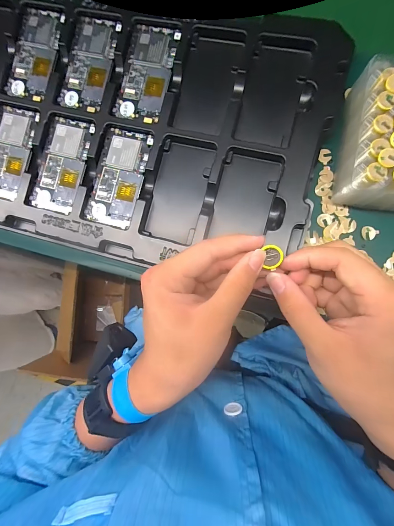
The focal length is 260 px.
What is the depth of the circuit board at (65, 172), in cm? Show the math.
Edges: (74, 119), (49, 211)
Actual size ≈ 12.9 cm
Apparent size = √((74 − 49)² + (211 − 119)²) = 95 px
Distance = focal length × actual size ÷ apparent size = 260 × 12.9 ÷ 95 = 35.3 cm
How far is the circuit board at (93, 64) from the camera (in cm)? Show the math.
Edges: (101, 19), (78, 109)
Actual size ≈ 12.7 cm
Apparent size = √((101 − 78)² + (109 − 19)²) = 93 px
Distance = focal length × actual size ÷ apparent size = 260 × 12.7 ÷ 93 = 35.5 cm
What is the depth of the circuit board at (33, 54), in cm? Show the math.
Edges: (46, 10), (23, 97)
Actual size ≈ 12.7 cm
Apparent size = √((46 − 23)² + (97 − 10)²) = 90 px
Distance = focal length × actual size ÷ apparent size = 260 × 12.7 ÷ 90 = 36.7 cm
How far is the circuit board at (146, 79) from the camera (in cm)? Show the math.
Edges: (159, 26), (134, 119)
Actual size ≈ 12.6 cm
Apparent size = √((159 − 134)² + (119 − 26)²) = 96 px
Distance = focal length × actual size ÷ apparent size = 260 × 12.6 ÷ 96 = 34.1 cm
